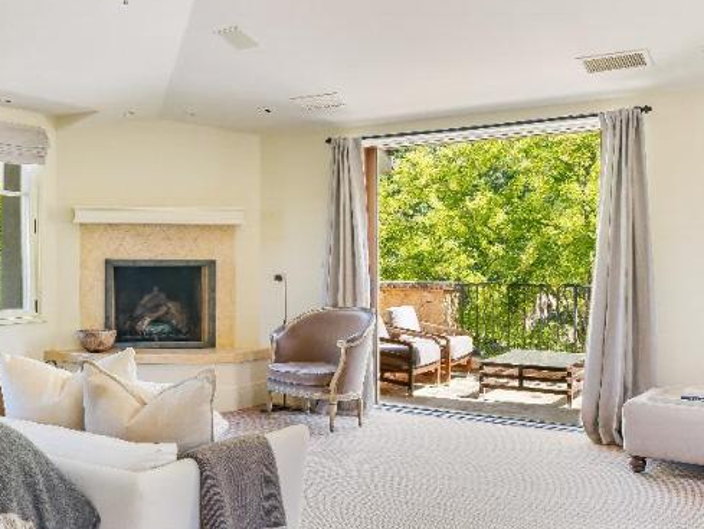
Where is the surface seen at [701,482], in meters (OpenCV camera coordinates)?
(1.94, 1.25, 5.50)

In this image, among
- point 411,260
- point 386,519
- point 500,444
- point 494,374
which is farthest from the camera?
point 411,260

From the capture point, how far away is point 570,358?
8263mm

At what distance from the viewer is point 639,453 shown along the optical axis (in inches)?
222

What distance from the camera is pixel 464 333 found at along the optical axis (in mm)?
9802

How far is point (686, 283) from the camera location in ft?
22.0

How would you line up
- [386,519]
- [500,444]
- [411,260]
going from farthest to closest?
[411,260], [500,444], [386,519]

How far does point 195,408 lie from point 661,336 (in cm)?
477

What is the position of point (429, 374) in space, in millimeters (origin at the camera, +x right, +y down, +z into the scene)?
(753, 1158, 9482)

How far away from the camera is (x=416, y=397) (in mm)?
8419

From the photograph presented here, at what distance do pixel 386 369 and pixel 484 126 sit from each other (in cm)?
252

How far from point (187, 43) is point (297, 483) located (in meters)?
3.53

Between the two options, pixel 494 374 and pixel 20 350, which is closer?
pixel 20 350

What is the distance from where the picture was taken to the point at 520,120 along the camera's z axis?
7.21 m

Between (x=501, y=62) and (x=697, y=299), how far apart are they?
2.22 meters

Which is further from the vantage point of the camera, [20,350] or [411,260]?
[411,260]

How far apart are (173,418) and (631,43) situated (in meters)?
4.04

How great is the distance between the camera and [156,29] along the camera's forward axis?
5451 mm

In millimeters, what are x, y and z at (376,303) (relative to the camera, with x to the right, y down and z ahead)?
(166, 334, 7609)

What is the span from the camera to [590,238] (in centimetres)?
1347

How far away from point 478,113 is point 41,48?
3530mm

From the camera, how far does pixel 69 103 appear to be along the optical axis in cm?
653
